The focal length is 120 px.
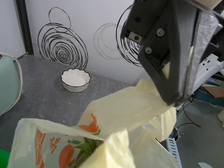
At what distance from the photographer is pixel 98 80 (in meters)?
0.694

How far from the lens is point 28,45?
2.454 feet

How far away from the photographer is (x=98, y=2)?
0.588 meters

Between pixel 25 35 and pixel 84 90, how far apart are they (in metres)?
0.471

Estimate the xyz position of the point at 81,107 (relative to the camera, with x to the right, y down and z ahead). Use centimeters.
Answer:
(-13.1, 9.5, 53.3)

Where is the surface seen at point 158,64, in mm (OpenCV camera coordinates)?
(50, -19, 130)

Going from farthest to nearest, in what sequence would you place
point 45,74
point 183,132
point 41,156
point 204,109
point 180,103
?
point 204,109, point 45,74, point 183,132, point 41,156, point 180,103

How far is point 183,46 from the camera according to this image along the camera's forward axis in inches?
3.46

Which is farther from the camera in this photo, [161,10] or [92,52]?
[92,52]

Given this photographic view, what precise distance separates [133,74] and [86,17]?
394 millimetres

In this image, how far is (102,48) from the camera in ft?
2.324

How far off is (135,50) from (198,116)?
47.2 cm

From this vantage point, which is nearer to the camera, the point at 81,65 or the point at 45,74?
the point at 45,74

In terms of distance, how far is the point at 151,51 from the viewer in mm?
128

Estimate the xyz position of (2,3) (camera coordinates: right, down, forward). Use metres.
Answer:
(-0.499, -0.345, 0.576)

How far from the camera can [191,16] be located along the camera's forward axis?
0.097m

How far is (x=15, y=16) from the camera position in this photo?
2.129 ft

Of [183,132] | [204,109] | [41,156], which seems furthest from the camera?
[204,109]

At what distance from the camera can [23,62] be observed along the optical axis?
0.679 metres

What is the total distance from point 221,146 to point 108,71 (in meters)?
0.652

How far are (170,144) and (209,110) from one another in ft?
1.312

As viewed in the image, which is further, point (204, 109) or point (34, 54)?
point (34, 54)

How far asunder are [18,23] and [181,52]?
0.853 m
